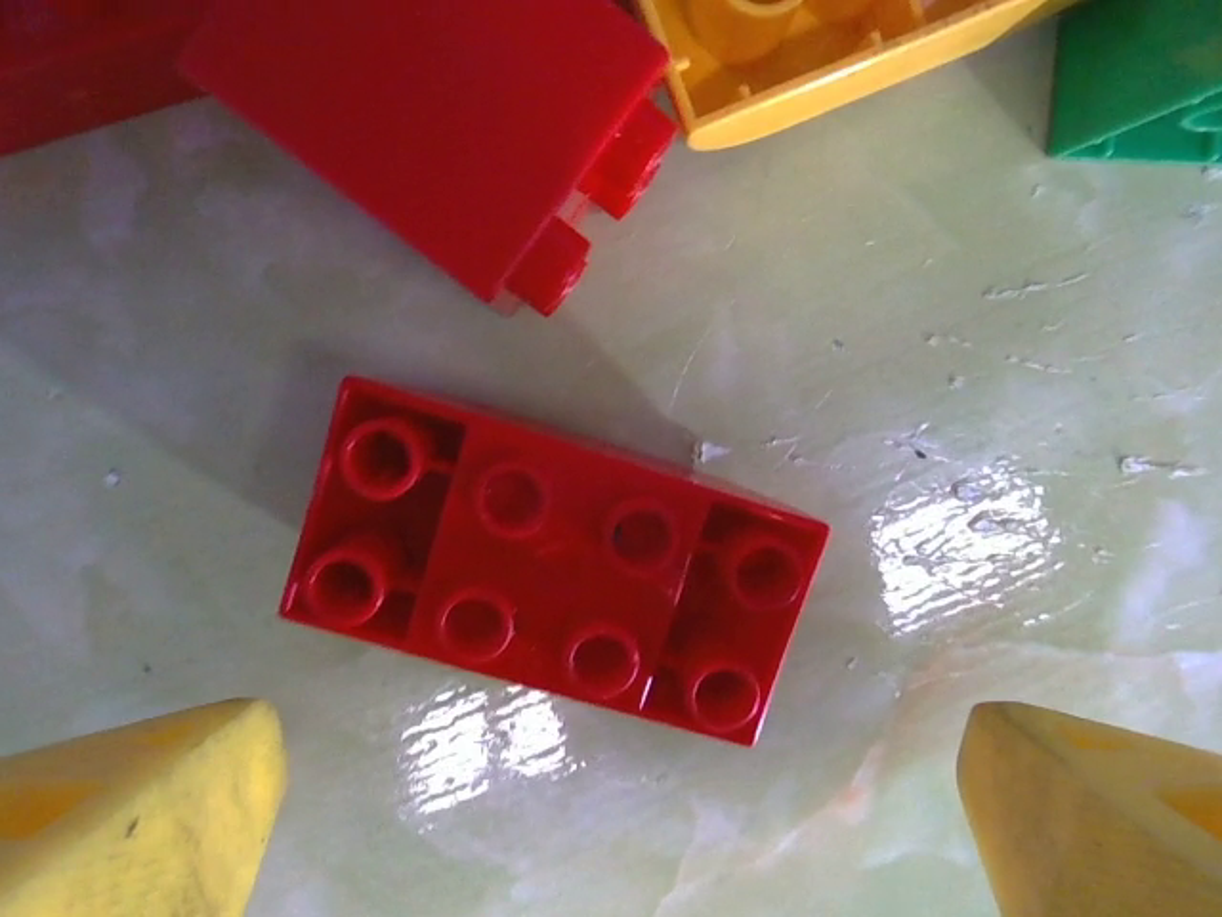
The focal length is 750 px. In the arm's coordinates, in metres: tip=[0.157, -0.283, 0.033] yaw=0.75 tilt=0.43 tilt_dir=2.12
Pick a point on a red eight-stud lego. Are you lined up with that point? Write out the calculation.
Red eight-stud lego: at (554, 558)
Going straight down, the gripper lands at: (619, 692)
Gap right in the image ≈ -0.008 m
Gap up in the image ≈ 0.017 m
Image right, in the arm's axes = (cos(yaw), sin(yaw)) = (cos(0.75), sin(0.75)) = (0.732, 0.682)
Image up, in the arm's axes = (-sin(yaw), cos(yaw)) = (-0.682, 0.732)
Move = gap right × image right + gap up × image up = -0.008 × (0.732, 0.682) + 0.017 × (-0.682, 0.732) = (-0.017, 0.007) m
New position = tip + move = (0.157, -0.283) + (-0.017, 0.007) = (0.140, -0.276) m
Distance to move = √((-0.017)² + 0.007²) = 0.018 m
Lined up (within 0.02 m)? 0.018 < 0.02, so yes
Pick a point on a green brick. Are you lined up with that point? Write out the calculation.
Green brick: at (1137, 96)
Going straight down, the gripper lands at: (619, 692)
Gap right in the image ≈ 0.064 m
Gap up in the image ≈ 0.076 m
Image right, in the arm's axes = (cos(yaw), sin(yaw)) = (cos(0.75), sin(0.75)) = (0.732, 0.682)
Image up, in the arm's axes = (-sin(yaw), cos(yaw)) = (-0.682, 0.732)
Move = gap right × image right + gap up × image up = 0.064 × (0.732, 0.682) + 0.076 × (-0.682, 0.732) = (-0.005, 0.099) m
New position = tip + move = (0.157, -0.283) + (-0.005, 0.099) = (0.152, -0.184) m
Distance to move = √((-0.005)² + 0.099²) = 0.099 m
Lined up (within 0.02 m)? 0.099 ≥ 0.02, so no
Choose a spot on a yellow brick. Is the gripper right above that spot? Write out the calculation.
Yellow brick: at (821, 58)
Going straight down, the gripper lands at: (619, 692)
Gap right in the image ≈ 0.023 m
Gap up in the image ≈ 0.077 m
Image right, in the arm's axes = (cos(yaw), sin(yaw)) = (cos(0.75), sin(0.75)) = (0.732, 0.682)
Image up, in the arm's axes = (-sin(yaw), cos(yaw)) = (-0.682, 0.732)
Move = gap right × image right + gap up × image up = 0.023 × (0.732, 0.682) + 0.077 × (-0.682, 0.732) = (-0.036, 0.072) m
New position = tip + move = (0.157, -0.283) + (-0.036, 0.072) = (0.121, -0.211) m
Distance to move = √((-0.036)² + 0.072²) = 0.080 m
Lined up (within 0.02 m)? 0.080 ≥ 0.02, so no
